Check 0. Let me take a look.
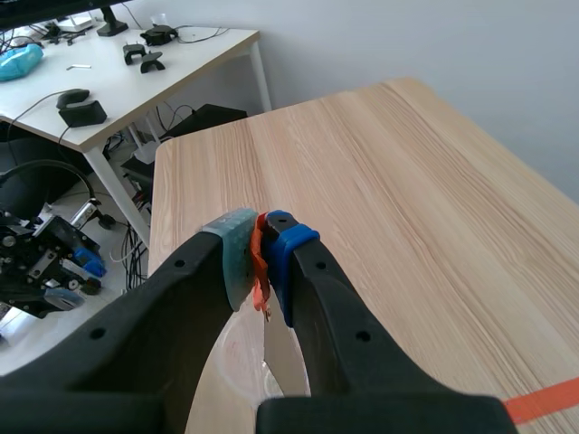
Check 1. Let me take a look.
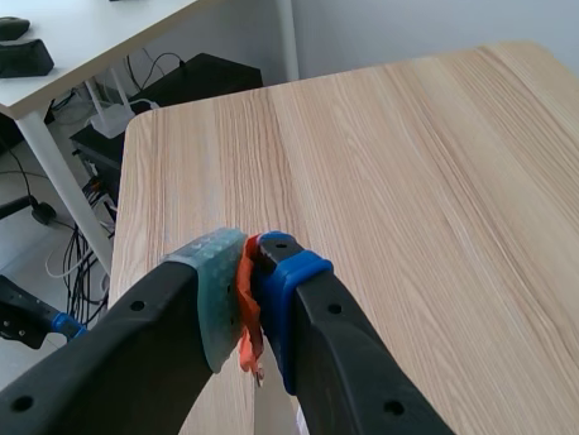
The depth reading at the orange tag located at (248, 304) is 11.6 cm.
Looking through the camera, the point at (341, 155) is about 58.7 cm away.
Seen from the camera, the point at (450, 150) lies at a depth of 57.1 cm.
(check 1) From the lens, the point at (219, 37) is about 137.3 cm away.
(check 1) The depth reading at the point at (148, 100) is 125.0 cm.
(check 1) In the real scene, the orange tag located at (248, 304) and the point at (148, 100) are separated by 122.4 cm, point to point.
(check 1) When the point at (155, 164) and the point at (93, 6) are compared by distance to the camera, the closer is the point at (155, 164).
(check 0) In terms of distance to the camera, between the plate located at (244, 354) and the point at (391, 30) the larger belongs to the point at (391, 30).
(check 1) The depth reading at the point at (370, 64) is 116.1 cm.
